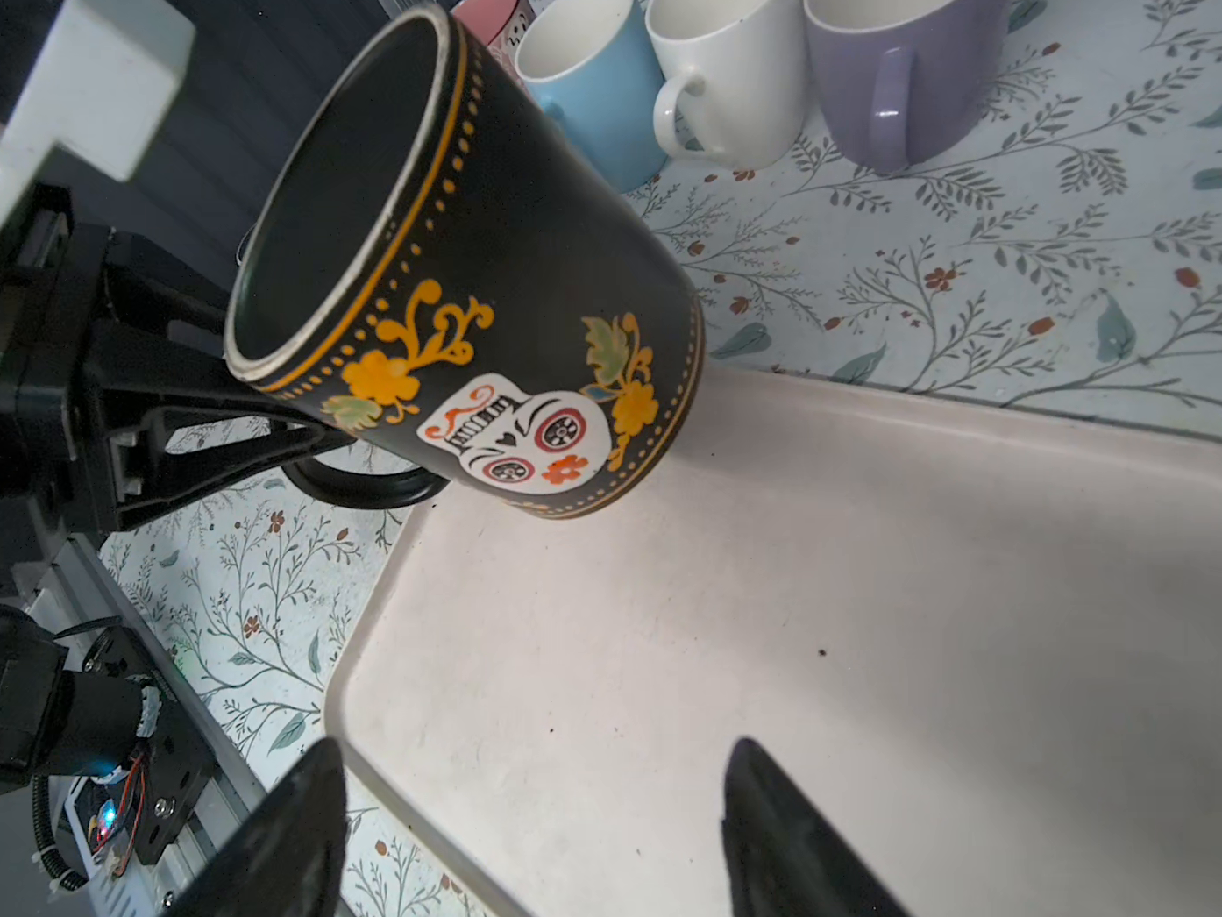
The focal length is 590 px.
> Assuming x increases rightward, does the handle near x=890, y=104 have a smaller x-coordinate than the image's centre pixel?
no
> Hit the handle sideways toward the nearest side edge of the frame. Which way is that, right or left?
right
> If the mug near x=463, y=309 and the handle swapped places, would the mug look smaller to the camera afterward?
yes
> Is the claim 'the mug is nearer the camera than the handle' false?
no
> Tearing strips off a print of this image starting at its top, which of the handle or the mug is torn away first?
the handle
